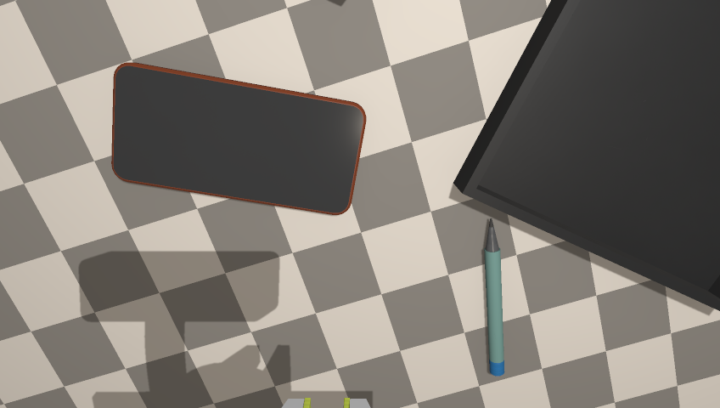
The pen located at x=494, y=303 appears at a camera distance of 12.8 inches.
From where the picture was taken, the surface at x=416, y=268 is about 12.9 inches away.
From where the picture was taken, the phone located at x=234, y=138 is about 11.3 inches away.
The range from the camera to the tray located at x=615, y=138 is 11.8 inches.
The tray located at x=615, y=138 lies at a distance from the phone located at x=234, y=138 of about 9.5 inches.
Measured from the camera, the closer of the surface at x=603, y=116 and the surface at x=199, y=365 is the surface at x=603, y=116.
